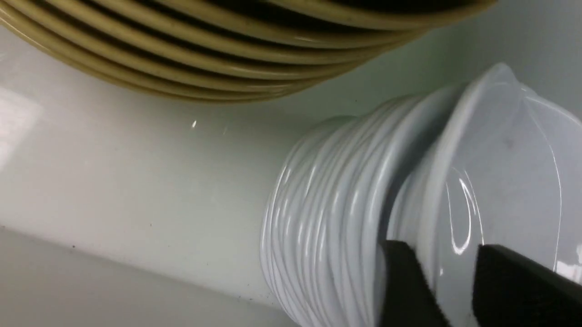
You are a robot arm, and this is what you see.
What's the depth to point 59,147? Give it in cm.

22.1 cm

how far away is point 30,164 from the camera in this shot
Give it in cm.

21.4 cm

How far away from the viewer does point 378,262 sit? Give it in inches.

5.1 in

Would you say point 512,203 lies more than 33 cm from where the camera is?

No

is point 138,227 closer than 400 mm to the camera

Yes

